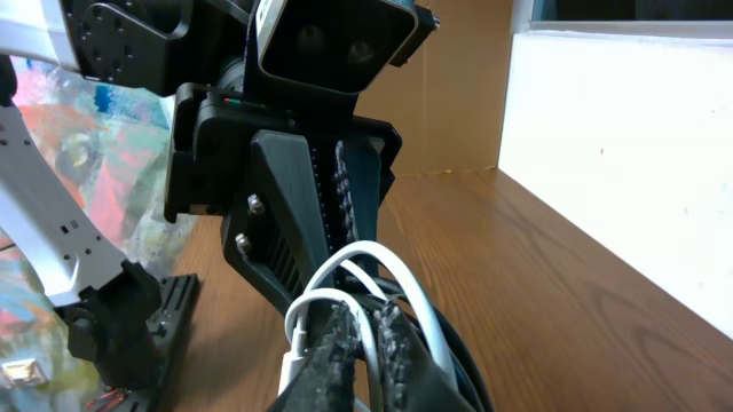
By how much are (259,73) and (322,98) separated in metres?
0.026

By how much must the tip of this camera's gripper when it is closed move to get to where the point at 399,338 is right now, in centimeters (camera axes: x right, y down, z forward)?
(0.8, -0.7, -1.8)

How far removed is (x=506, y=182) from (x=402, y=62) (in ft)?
2.955

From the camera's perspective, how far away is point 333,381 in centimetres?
6.0

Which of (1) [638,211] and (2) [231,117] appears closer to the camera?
(2) [231,117]

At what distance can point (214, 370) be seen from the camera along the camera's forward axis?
0.483m

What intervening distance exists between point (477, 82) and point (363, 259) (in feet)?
3.017

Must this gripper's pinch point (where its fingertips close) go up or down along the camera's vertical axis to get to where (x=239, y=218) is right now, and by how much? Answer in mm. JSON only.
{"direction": "up", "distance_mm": 29}

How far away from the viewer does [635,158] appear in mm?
607

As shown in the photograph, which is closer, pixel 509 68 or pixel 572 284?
pixel 572 284

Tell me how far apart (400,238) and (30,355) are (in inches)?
43.67

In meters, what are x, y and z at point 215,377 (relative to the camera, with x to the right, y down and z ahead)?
(-0.189, 0.223, 0.474)

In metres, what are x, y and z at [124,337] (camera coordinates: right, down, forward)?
(-0.256, 0.143, 0.395)

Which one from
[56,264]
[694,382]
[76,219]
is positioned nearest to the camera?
[56,264]

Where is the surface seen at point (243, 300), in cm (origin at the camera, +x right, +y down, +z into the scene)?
(-19.5, 15.8, 60.5)

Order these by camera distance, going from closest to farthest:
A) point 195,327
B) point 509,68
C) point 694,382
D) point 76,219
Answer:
point 76,219
point 694,382
point 195,327
point 509,68

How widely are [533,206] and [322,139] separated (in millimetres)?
799

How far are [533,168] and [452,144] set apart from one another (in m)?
0.214

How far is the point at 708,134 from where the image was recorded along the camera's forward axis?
0.492m

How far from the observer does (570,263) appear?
647mm

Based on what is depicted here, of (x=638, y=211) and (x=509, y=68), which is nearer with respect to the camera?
(x=638, y=211)

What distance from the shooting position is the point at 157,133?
34.55 inches

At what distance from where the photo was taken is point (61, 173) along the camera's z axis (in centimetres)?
87.0

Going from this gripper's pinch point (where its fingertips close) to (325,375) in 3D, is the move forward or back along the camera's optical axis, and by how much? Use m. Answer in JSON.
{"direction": "back", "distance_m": 0.033}

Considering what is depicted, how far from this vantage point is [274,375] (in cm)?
47.2

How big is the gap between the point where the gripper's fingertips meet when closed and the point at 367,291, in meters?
0.025

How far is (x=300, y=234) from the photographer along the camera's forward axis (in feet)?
0.396
